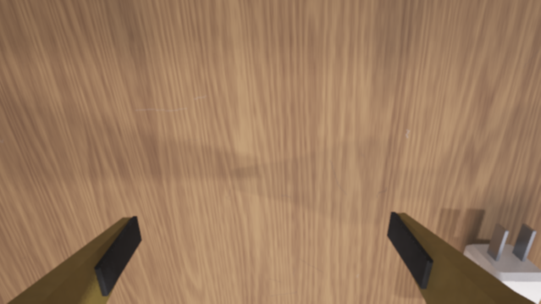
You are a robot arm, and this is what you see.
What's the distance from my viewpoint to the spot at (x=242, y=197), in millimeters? 149
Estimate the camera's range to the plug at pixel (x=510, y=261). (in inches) 5.5
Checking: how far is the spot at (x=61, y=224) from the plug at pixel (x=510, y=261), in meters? 0.238
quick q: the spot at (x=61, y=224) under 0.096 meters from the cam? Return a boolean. False
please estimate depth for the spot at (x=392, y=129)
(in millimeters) 134
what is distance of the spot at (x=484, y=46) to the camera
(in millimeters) 120
